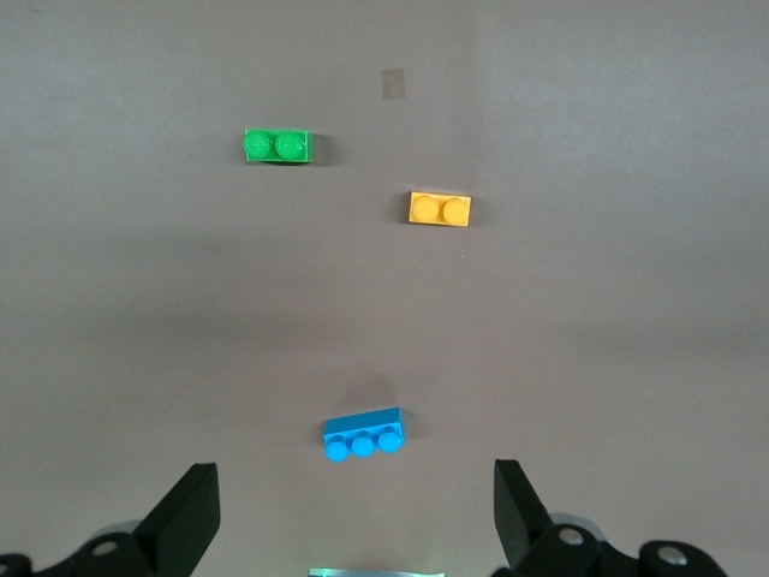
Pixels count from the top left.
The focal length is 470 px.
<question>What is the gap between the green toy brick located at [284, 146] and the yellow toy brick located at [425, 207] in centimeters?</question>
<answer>10.9 centimeters.</answer>
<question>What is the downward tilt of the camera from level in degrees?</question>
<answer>76 deg.</answer>
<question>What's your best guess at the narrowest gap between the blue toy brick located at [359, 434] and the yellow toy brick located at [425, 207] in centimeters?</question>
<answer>23.1 centimeters.</answer>
